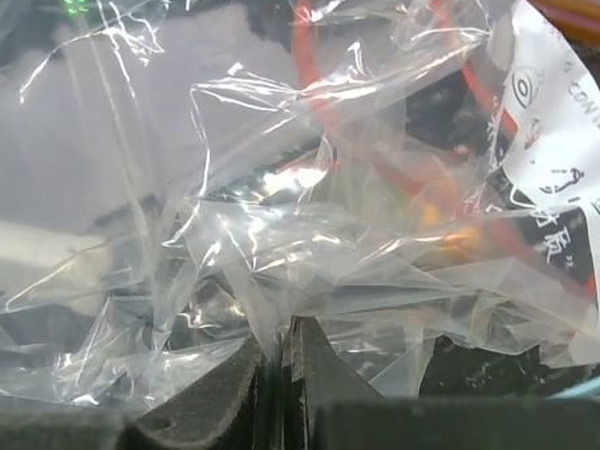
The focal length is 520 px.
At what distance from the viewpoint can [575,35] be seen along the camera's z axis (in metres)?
0.828

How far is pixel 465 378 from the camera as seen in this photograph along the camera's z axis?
1.545 feet

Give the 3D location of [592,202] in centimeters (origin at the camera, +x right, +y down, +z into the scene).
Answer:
(6.7, -0.5, 11.8)

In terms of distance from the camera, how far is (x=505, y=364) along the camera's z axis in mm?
471

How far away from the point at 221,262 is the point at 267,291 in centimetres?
1.1

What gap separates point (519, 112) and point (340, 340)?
0.069 m

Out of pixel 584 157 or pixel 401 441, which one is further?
pixel 584 157

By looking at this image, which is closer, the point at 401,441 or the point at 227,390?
the point at 401,441

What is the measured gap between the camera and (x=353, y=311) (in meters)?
0.107

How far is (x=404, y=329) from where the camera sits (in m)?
0.113

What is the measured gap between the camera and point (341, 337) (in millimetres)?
109

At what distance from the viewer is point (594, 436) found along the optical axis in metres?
0.032

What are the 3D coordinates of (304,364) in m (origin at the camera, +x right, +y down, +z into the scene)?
(0.001, 0.027, 0.099)

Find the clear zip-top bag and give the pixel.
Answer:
(286, 167)

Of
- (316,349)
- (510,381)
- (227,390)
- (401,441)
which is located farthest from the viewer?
(510,381)

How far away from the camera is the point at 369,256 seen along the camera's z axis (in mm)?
106

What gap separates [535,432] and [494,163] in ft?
0.330

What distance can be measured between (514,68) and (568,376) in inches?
16.21
